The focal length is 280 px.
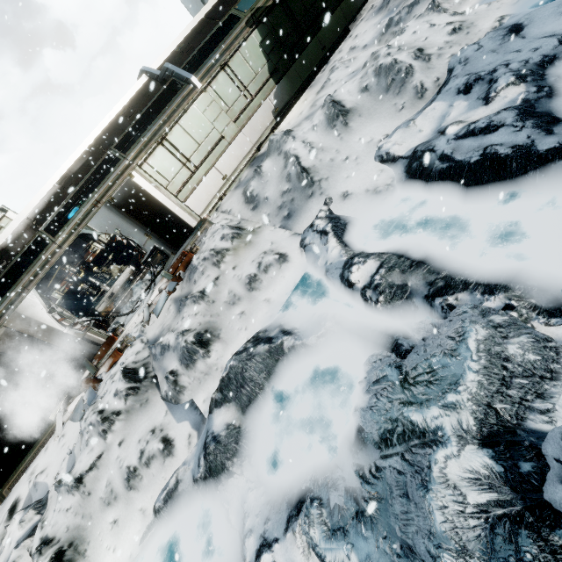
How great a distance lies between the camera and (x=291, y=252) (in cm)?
713

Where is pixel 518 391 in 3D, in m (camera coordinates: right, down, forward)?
(2.37, 1.10, 2.81)

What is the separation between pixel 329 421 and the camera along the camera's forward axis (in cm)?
447

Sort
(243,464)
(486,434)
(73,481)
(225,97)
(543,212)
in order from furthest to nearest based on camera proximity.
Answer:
(225,97) → (73,481) → (243,464) → (543,212) → (486,434)

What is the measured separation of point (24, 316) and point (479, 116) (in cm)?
1246

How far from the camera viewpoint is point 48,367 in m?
9.39

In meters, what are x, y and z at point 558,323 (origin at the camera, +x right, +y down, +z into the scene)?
(2.94, 0.45, 2.98)

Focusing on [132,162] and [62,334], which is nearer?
[62,334]

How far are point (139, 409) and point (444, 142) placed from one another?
8832 millimetres

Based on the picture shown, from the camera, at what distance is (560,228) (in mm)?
3770

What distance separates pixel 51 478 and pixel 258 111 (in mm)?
13610

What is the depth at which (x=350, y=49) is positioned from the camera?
36.4 feet

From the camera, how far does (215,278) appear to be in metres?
7.62

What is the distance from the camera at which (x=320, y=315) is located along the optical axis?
5.57 m

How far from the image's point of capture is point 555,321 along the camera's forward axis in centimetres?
300

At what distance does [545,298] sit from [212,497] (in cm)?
580

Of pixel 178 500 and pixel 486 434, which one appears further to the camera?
pixel 178 500

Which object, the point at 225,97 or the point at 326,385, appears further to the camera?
the point at 225,97

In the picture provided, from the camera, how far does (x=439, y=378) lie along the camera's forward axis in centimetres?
314

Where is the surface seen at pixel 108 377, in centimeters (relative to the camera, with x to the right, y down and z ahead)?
(-514, 287, 838)

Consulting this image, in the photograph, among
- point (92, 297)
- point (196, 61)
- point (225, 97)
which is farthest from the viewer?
point (92, 297)

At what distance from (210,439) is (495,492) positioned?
432 cm

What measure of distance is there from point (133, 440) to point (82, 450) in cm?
146
